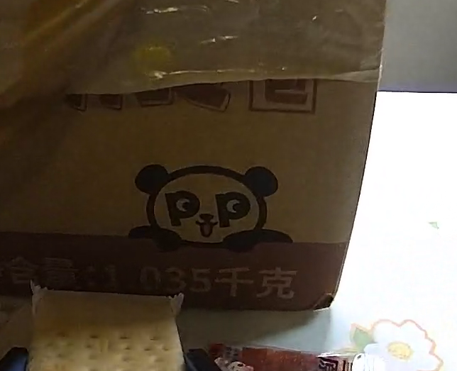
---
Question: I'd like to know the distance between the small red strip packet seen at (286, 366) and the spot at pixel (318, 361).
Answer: ~0.012 m

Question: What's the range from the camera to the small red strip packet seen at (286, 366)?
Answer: ~0.180 m

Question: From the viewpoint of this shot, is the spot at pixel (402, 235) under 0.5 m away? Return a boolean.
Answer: True

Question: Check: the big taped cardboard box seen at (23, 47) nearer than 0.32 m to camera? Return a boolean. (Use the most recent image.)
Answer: True

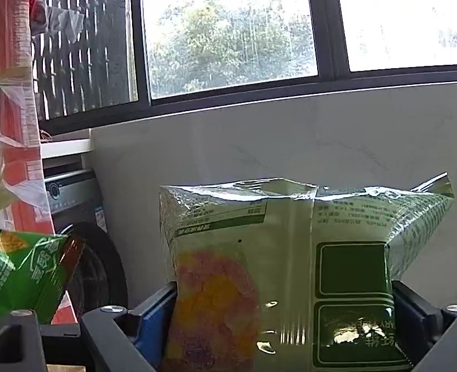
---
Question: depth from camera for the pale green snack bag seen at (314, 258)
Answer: ~0.114 m

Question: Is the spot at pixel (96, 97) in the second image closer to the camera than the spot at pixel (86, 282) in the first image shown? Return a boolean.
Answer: False

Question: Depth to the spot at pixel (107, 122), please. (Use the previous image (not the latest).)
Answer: ~0.161 m

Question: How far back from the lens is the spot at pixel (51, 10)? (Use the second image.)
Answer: ~1.471 m

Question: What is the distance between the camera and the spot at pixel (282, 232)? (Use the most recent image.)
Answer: ~0.121 m

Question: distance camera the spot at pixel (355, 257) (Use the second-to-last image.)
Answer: ~0.237 m

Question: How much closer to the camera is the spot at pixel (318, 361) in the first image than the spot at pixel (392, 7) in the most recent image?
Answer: 1.179 m

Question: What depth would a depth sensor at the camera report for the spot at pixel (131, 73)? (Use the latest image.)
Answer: ~1.623 m

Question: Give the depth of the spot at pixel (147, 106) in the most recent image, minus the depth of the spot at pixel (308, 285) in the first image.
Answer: 1.370 m

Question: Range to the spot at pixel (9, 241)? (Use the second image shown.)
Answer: ~0.177 m

